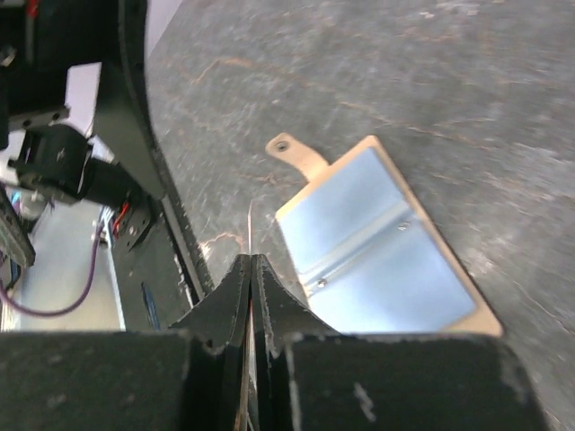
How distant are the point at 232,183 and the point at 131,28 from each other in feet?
0.648

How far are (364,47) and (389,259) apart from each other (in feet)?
0.602

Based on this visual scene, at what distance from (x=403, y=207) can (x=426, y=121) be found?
0.209 feet

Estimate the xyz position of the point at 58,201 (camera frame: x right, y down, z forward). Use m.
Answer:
(-0.287, -0.018, 0.463)

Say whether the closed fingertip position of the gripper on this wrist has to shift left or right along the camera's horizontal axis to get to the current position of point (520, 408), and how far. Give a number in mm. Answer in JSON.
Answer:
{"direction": "right", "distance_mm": 32}

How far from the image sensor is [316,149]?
331 mm

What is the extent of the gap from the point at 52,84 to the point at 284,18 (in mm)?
271

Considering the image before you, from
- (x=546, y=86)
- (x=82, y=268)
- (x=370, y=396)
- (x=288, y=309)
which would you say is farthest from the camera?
(x=82, y=268)

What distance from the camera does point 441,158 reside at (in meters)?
0.256

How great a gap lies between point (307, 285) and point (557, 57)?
20.5 cm

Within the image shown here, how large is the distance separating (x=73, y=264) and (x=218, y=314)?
2.101ft

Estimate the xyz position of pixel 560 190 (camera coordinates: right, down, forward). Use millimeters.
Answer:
(140, -13, 210)

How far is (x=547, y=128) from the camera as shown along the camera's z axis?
8.75 inches

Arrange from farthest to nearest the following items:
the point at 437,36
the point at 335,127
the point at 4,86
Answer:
the point at 335,127
the point at 437,36
the point at 4,86

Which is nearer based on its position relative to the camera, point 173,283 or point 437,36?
point 437,36

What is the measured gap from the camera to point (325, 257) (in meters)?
0.285

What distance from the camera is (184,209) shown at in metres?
0.444

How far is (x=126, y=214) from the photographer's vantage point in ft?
1.699

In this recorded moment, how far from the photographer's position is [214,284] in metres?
0.371

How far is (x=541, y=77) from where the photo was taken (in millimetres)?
232

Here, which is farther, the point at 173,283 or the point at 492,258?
the point at 173,283

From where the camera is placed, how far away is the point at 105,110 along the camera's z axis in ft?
0.798

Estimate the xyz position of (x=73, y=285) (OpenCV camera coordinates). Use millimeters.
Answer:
(-347, 113, 598)

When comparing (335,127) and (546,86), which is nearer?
(546,86)

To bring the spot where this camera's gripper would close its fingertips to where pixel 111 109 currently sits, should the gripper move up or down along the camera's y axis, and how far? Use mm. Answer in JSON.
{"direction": "up", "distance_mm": 86}

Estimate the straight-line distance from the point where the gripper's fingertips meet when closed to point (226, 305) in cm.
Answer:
5.8

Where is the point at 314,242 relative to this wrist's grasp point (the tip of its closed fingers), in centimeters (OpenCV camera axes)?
(3.3, 0.3, 14.7)
